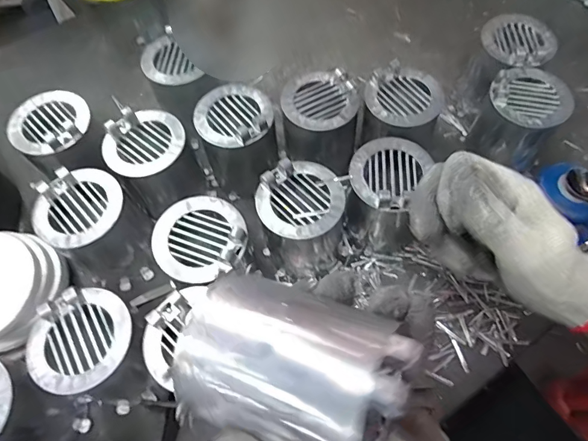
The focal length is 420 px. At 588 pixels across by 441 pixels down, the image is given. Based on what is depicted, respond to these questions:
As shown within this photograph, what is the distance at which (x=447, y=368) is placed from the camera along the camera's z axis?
1.425 feet

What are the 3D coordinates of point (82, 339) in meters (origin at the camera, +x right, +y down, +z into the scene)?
(-0.181, 0.102, 0.364)

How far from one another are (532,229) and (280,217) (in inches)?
8.63

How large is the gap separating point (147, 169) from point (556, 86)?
462 mm

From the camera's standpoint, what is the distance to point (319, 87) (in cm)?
48.2

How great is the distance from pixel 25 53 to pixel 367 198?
638mm

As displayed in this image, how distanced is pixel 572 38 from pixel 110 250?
2.353ft

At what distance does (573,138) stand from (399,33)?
0.311 m

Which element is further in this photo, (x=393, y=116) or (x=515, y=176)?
(x=393, y=116)

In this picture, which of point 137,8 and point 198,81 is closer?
point 198,81

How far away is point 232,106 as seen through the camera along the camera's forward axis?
47.1 cm

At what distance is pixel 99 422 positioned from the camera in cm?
43.4

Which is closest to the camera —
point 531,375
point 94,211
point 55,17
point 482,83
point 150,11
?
point 94,211

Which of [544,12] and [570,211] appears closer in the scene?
[570,211]

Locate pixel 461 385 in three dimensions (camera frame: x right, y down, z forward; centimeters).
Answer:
(17.4, 17.2, 42.8)

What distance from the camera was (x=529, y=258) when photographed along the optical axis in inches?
10.12

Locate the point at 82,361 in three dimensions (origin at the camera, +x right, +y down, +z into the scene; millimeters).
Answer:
(-176, 118, 354)

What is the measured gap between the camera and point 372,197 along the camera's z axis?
407 millimetres

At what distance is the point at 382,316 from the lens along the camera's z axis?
23.3cm

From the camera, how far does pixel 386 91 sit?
0.473 m

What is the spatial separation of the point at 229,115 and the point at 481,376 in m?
0.388

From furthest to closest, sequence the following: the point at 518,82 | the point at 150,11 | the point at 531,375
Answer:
1. the point at 531,375
2. the point at 150,11
3. the point at 518,82

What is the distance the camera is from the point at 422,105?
460 millimetres
